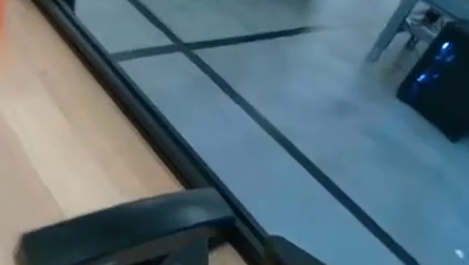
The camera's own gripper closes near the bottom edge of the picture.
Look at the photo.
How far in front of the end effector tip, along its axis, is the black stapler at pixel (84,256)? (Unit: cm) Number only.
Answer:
9.7
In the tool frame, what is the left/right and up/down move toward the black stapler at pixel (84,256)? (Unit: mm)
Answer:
68 to the left and 55 down
